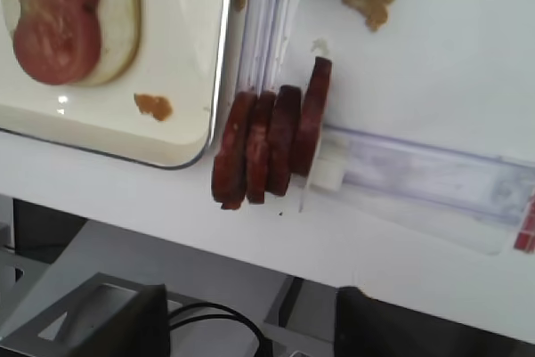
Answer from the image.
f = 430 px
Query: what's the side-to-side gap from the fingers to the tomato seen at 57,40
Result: 11.1 cm to the left
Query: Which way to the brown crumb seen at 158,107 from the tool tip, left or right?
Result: Left
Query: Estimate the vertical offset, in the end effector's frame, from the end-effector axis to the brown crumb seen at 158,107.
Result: 2.8 cm up
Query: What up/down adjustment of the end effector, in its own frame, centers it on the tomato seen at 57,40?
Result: 6.7 cm up
